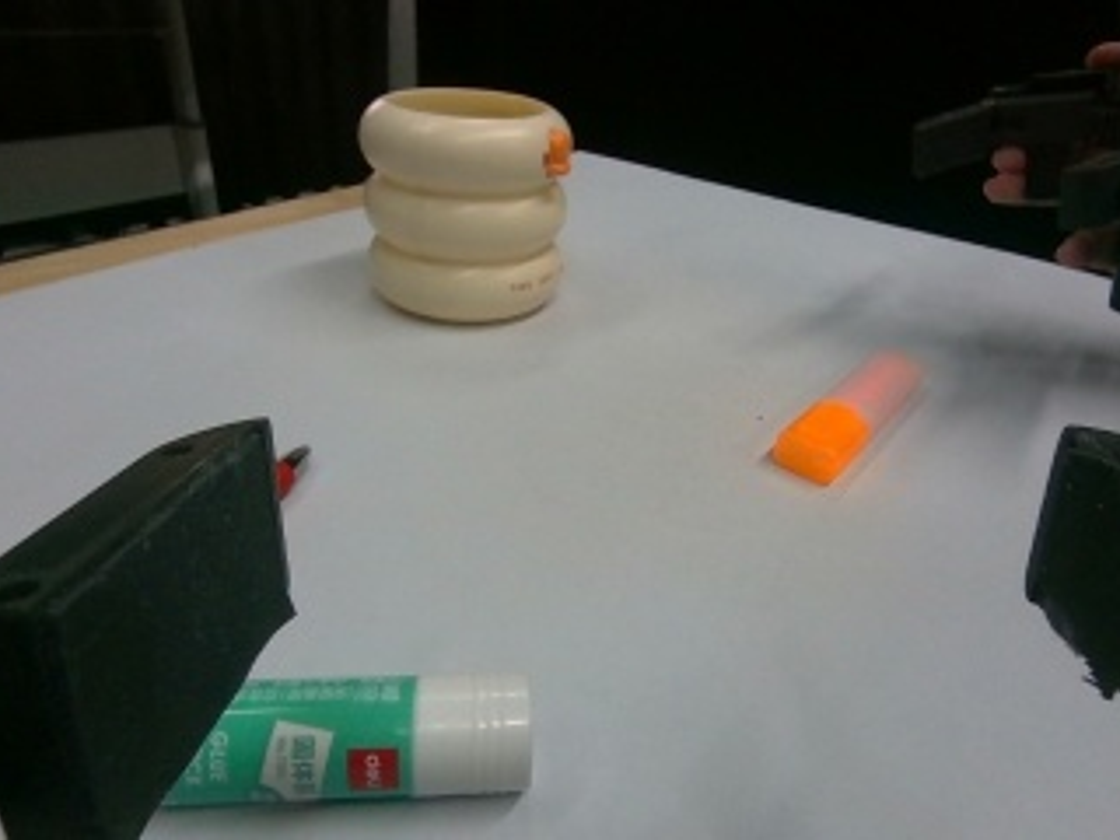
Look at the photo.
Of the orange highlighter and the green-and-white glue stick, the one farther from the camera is the orange highlighter.
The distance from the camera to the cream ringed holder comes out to 354 mm.
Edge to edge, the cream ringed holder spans 98 mm.
